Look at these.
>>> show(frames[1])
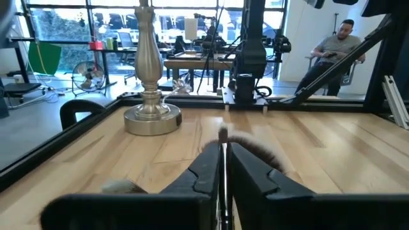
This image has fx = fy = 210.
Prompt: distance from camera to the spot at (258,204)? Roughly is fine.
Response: Approximately 6cm

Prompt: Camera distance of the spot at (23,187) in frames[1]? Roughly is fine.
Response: Approximately 28cm

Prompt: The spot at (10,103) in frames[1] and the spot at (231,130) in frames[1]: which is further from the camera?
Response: The spot at (10,103) in frames[1]

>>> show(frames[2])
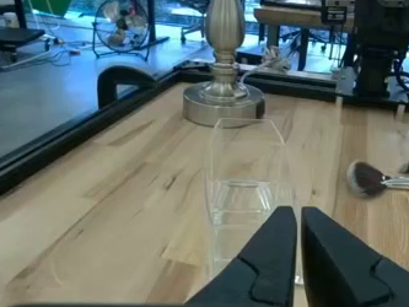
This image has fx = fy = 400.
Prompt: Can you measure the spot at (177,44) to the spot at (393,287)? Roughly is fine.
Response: Approximately 470cm

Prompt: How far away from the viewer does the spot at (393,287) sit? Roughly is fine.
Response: Approximately 6cm

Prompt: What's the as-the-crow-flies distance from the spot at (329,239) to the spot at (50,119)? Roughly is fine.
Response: Approximately 302cm

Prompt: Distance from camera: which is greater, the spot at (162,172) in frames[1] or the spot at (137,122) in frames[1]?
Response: The spot at (137,122) in frames[1]

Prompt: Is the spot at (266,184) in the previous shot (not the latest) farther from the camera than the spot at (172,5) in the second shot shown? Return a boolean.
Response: False

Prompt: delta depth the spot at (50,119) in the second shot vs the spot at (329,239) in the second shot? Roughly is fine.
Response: Approximately 282cm

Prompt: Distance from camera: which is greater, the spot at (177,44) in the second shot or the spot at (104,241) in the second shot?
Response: The spot at (177,44) in the second shot

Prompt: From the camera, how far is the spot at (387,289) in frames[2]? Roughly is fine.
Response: Approximately 6cm

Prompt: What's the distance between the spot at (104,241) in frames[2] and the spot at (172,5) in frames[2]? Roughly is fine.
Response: Approximately 452cm

